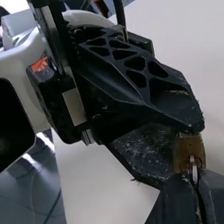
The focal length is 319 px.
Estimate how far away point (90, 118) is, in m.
0.161
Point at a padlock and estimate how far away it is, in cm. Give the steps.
Location: (188, 149)
Opposite edges: (173, 153), (205, 153)
Size in the image = 205 - 173 = 32 px
Physical size ≈ 1.1 cm
Depth = focal length · physical size / size in the image = 319 · 1.1 / 32 = 11.0 cm
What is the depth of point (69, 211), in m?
0.303
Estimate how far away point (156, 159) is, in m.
0.134
